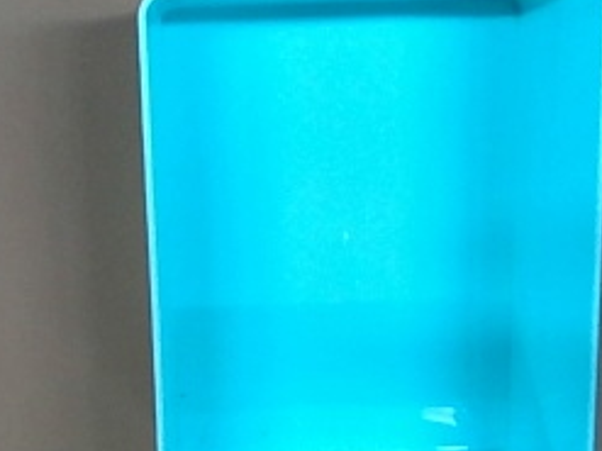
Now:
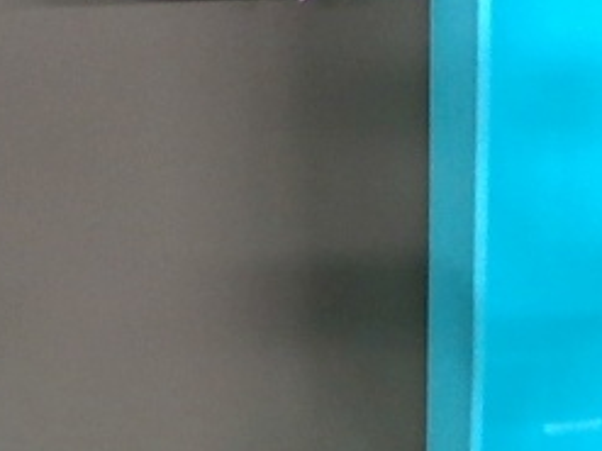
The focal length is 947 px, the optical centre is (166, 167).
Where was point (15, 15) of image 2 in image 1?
out of view
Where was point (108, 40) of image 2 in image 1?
out of view
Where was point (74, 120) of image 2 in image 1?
out of view
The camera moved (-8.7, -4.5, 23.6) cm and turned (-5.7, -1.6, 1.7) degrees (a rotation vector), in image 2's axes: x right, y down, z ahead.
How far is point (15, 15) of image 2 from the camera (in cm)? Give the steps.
In image 1: out of view, so can't triangulate
Estimated depth ≈ 34.4 cm
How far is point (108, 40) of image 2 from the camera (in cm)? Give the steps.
In image 1: out of view, so can't triangulate
Estimated depth ≈ 34.6 cm
